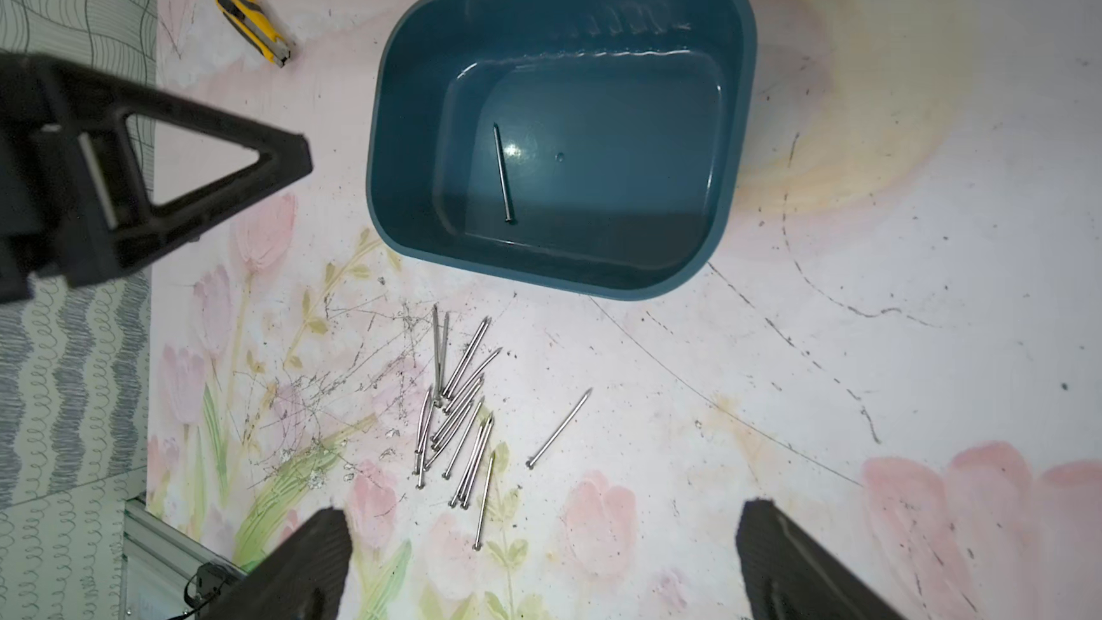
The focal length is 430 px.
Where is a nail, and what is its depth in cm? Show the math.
Location: (534, 458)
Edges: (528, 467), (591, 388)
Span in pixels = √((591 − 528)² + (467 − 388)²) = 101 px
True span ≈ 7.5 cm
Depth = focal length × true span / span in pixels = 430 × 7.5 / 101 = 31.9 cm
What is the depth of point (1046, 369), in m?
0.20
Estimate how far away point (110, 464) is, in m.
0.60
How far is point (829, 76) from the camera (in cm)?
24.0
